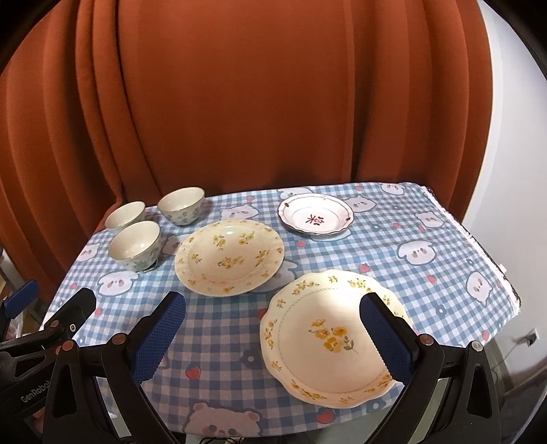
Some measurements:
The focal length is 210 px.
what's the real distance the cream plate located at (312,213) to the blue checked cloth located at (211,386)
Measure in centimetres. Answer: 43.1 cm
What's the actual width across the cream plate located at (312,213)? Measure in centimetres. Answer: 17.5 cm
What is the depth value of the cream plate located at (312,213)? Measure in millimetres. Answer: 517 mm
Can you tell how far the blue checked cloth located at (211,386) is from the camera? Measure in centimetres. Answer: 21.9 cm
